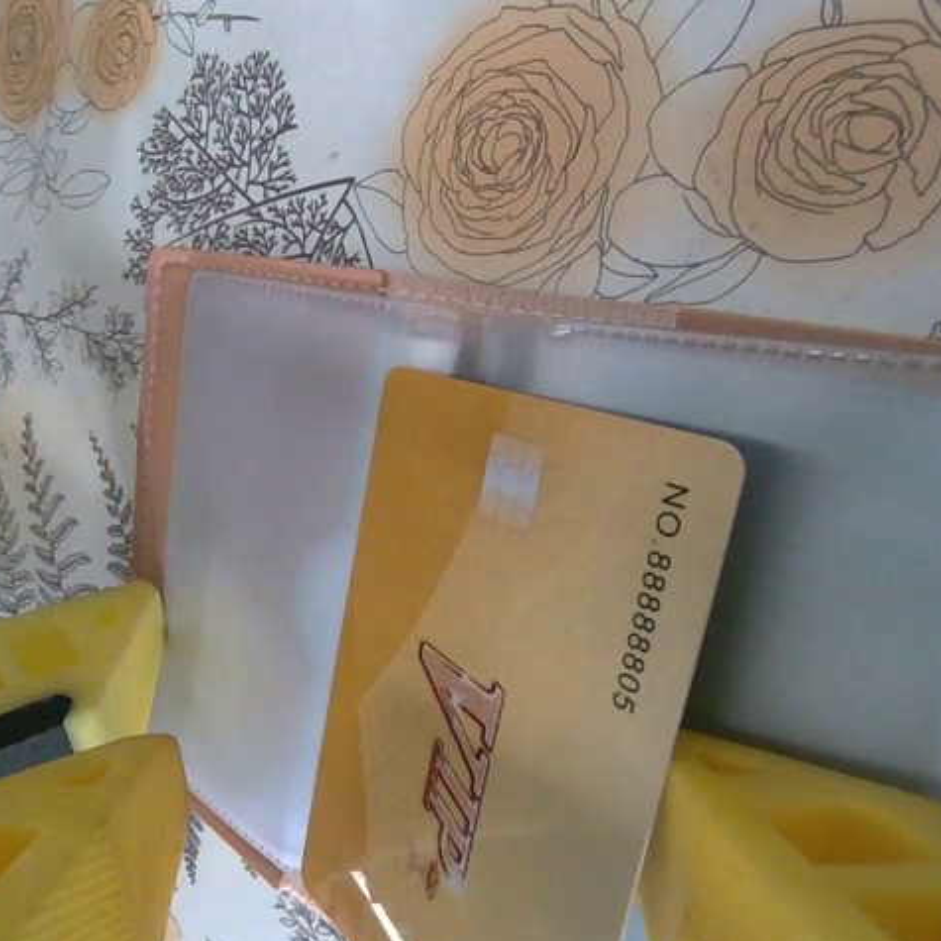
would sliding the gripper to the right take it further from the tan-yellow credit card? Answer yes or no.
no
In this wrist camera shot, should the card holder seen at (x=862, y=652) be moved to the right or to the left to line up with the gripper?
left
